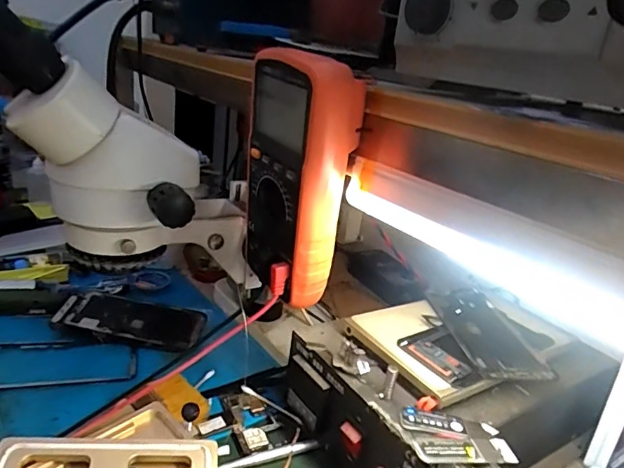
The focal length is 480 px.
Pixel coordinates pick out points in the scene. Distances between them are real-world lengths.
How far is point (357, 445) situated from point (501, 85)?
0.864 ft

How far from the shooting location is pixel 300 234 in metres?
0.336

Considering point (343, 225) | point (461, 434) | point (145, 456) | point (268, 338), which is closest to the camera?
point (461, 434)

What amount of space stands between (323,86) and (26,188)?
2.409 ft

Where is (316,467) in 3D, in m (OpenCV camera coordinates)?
(0.004, 0.191, 0.395)

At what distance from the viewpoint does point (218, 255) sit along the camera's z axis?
0.484 m

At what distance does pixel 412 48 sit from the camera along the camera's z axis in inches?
12.07

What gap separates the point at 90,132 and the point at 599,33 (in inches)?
12.87

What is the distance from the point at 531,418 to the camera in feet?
1.243

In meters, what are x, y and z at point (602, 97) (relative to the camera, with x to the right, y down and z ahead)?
(0.132, -0.062, 0.220)

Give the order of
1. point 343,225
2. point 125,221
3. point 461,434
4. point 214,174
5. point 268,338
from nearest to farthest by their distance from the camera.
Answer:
point 461,434
point 125,221
point 268,338
point 343,225
point 214,174

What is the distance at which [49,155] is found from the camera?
373 millimetres

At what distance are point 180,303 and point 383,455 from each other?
13.90 inches

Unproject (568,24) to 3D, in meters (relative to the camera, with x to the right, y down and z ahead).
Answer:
(0.121, -0.099, 0.229)

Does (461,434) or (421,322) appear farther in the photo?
(421,322)

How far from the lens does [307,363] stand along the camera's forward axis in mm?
408

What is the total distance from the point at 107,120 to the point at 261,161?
0.120m

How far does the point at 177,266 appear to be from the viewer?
2.256ft

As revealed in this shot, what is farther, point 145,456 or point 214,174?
point 214,174

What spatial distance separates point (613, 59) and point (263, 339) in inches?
16.34

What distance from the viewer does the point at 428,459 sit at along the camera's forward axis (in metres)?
0.298

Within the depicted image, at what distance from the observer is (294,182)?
328mm

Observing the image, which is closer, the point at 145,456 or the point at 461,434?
the point at 461,434
